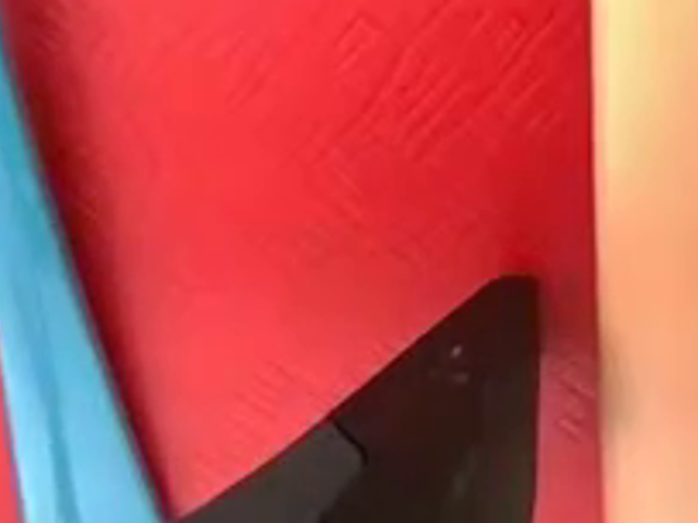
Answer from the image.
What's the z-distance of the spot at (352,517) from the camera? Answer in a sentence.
The spot at (352,517) appears at a camera distance of 6.5 centimetres.
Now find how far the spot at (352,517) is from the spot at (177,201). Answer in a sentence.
From the spot at (177,201) to the spot at (352,517) it is 5.3 centimetres.
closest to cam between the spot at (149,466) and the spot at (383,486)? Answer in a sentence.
Of the two, the spot at (149,466) and the spot at (383,486), the one nearest the camera is the spot at (383,486).
